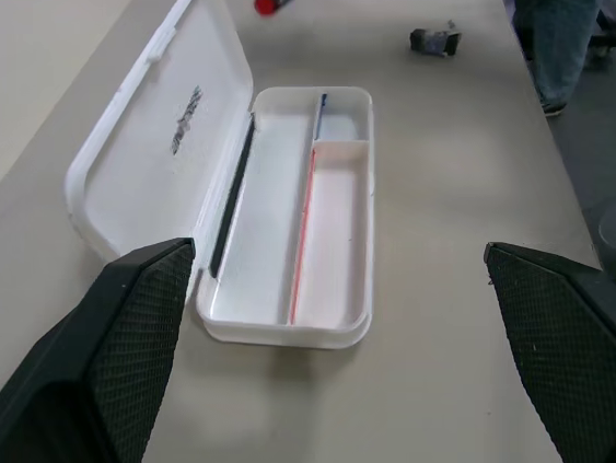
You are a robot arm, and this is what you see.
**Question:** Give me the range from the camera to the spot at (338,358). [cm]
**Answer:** It's about 20.9 centimetres away.

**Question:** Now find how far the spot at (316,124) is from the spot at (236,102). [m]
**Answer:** About 0.058 metres, straight-line.

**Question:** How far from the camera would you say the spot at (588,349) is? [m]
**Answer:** Roughly 0.066 metres.

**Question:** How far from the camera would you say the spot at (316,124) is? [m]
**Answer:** The camera is 0.299 metres from the spot at (316,124).

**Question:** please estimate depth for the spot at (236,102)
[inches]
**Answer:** About 11.9 inches from the camera.

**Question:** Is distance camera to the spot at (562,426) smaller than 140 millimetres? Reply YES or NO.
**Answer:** YES

